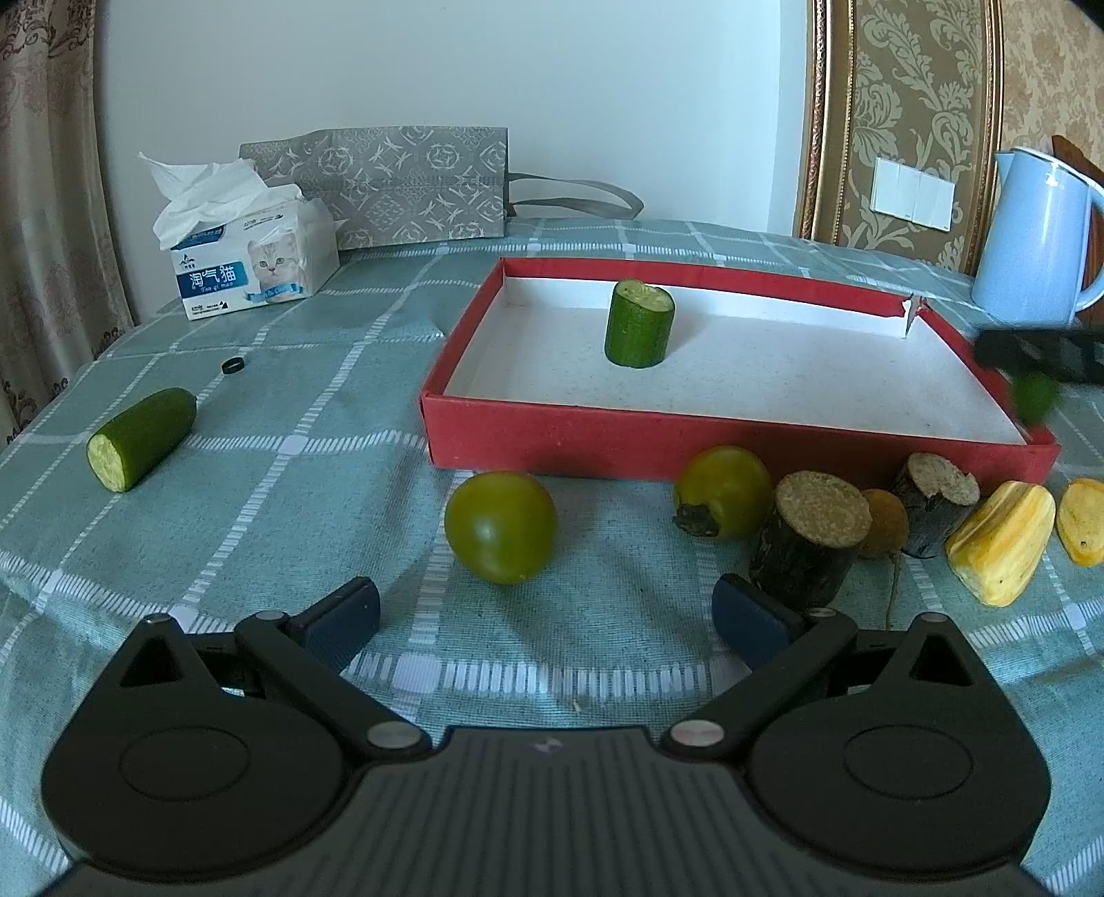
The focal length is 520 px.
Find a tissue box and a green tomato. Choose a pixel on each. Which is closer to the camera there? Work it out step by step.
Tissue box: at (270, 257), depth: about 35.1 cm
Green tomato: at (500, 518), depth: about 14.9 cm
Comparison: 14.9 < 35.1
Closer: green tomato
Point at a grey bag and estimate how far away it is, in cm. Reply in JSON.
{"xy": [388, 185], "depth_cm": 44.7}
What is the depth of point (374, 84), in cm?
61.4
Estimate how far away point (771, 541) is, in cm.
14.8
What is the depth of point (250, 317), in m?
0.360
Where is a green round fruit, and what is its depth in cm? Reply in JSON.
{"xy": [722, 493], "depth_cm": 15.8}
